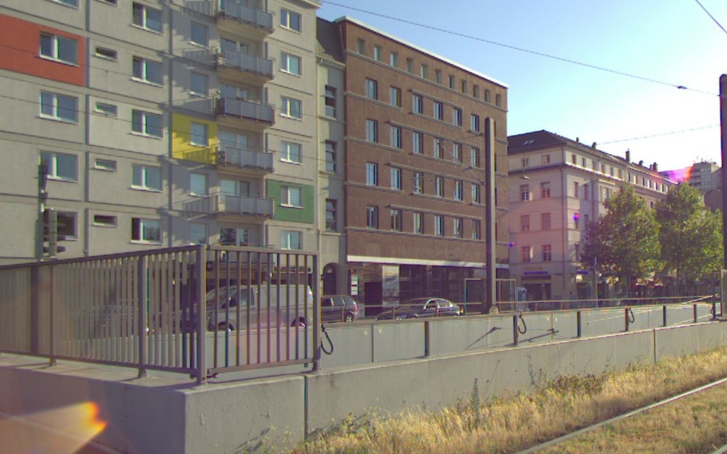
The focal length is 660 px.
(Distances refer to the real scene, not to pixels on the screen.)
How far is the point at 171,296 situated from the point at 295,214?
38.6 metres

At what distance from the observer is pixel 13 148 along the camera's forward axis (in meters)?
33.4

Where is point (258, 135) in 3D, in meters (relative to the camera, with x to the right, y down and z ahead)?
(-6.48, -5.47, 43.41)

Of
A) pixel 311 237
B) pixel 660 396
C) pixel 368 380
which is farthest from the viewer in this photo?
pixel 311 237

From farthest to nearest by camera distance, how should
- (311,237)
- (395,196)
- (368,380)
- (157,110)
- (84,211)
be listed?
1. (395,196)
2. (311,237)
3. (157,110)
4. (84,211)
5. (368,380)

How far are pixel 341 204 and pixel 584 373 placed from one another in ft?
128

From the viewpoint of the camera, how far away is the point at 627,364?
1148 cm

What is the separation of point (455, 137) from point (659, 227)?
109 ft

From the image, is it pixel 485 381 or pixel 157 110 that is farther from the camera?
pixel 157 110

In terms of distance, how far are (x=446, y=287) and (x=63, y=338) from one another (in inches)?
2020

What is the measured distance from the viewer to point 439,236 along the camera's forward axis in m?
55.0

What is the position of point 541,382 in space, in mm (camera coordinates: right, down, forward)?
(2618, 2193, 9443)

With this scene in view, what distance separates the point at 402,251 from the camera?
5145cm

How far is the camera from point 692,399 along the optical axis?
822cm

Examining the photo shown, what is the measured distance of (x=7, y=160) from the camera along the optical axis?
33200 millimetres

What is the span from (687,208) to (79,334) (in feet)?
258

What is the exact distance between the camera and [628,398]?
863cm

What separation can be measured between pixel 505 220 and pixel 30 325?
7091 cm

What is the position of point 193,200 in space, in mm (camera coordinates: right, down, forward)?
(-9532, -1418, 39512)

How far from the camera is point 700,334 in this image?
48.9 ft

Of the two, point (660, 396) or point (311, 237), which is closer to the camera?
point (660, 396)

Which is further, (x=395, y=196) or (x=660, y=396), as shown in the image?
(x=395, y=196)

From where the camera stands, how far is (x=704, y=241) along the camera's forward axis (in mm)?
74141
